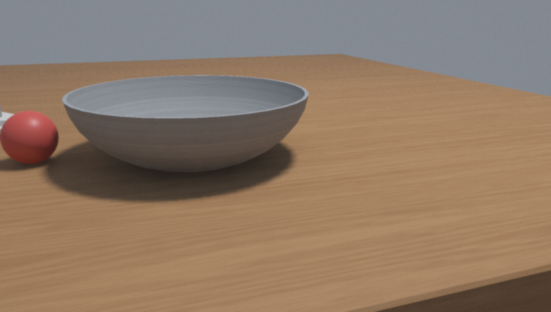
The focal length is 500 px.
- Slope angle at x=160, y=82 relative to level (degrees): 77
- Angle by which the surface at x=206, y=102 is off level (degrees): 51
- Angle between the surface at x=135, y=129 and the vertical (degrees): 13
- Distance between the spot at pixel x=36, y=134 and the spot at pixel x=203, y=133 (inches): 6
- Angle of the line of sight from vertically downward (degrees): 73
